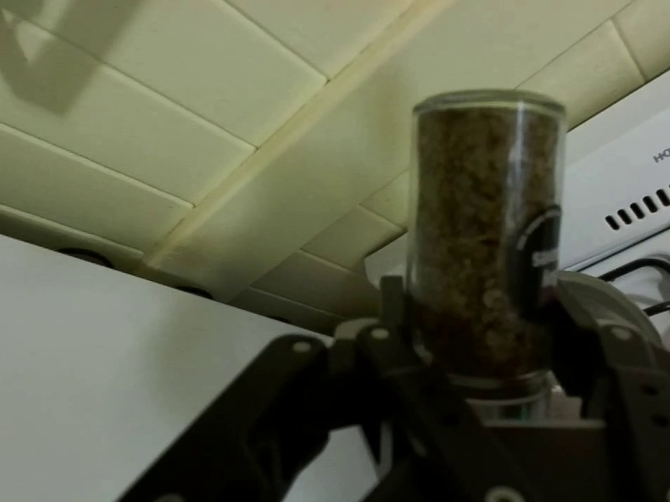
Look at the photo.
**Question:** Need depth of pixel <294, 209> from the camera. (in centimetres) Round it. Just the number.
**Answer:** 45

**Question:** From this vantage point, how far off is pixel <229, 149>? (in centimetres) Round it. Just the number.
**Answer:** 41

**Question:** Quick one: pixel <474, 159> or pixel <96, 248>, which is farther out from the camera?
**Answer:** pixel <96, 248>

